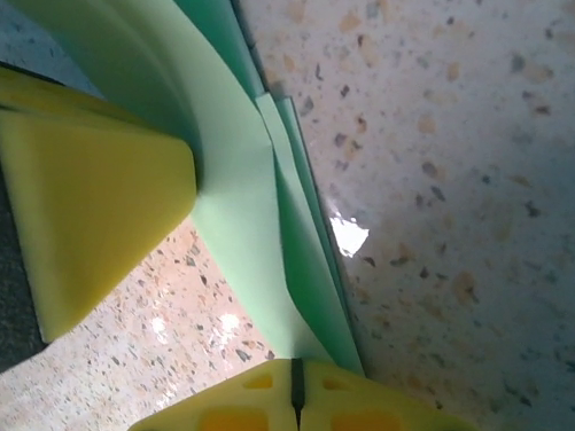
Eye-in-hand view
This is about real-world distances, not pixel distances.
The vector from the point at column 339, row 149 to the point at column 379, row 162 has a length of 0.007 metres.
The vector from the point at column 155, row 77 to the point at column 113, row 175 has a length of 0.028 metres.
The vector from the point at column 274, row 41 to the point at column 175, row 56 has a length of 0.022 metres.
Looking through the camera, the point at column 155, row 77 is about 0.090 metres away.
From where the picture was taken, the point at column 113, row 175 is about 0.072 metres away.
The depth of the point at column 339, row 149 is 0.074 metres.
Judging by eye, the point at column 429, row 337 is 0.077 metres from the camera.
